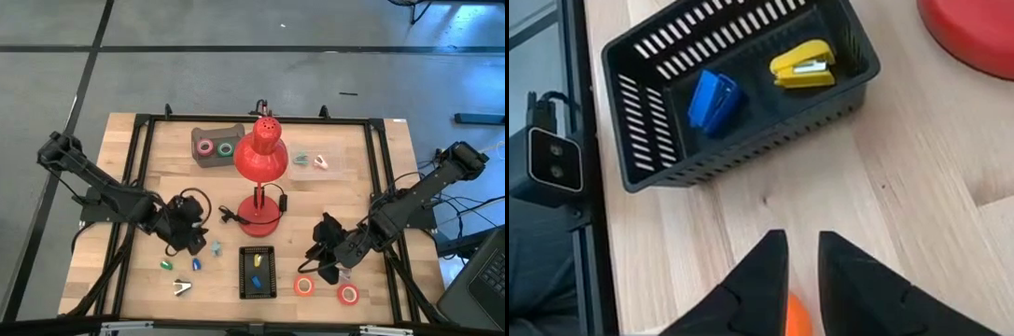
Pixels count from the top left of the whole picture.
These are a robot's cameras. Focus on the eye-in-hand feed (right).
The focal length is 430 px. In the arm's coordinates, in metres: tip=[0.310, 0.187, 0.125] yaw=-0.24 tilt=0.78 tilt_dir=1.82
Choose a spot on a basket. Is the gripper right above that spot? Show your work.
Basket: at (647, 138)
Spot straight below the gripper: (893, 285)
Gap right in the picture ~ -0.142 m
Gap up in the picture ~ 0.094 m
Picture right, in the arm's axes = (cos(yaw), sin(yaw)) = (cos(-0.24), sin(-0.24)) = (0.971, -0.238)
Picture up, in the arm's axes = (-sin(yaw), cos(yaw)) = (0.238, 0.971)
Move = gap right * picture right + gap up * picture up = -0.142 * (0.971, -0.238) + 0.094 * (0.238, 0.971) = (-0.116, 0.125) m
New position = tip + move = (0.310, 0.187) + (-0.116, 0.125) = (0.194, 0.312) m
Distance to move = sqrt((-0.116)**2 + 0.125**2) = 0.171 m
Lined up (within 0.02 m)? 0.171 >= 0.02, so no
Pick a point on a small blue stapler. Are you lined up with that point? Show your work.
Small blue stapler: at (716, 100)
Spot straight below the gripper: (893, 285)
Gap right in the picture ~ -0.099 m
Gap up in the picture ~ 0.120 m
Picture right, in the arm's axes = (cos(yaw), sin(yaw)) = (cos(-0.24), sin(-0.24)) = (0.971, -0.238)
Picture up, in the arm's axes = (-sin(yaw), cos(yaw)) = (0.238, 0.971)
Move = gap right * picture right + gap up * picture up = -0.099 * (0.971, -0.238) + 0.120 * (0.238, 0.971) = (-0.068, 0.140) m
New position = tip + move = (0.310, 0.187) + (-0.068, 0.140) = (0.242, 0.327) m
Distance to move = sqrt((-0.068)**2 + 0.140**2) = 0.156 m
Lined up (within 0.02 m)? 0.156 >= 0.02, so no
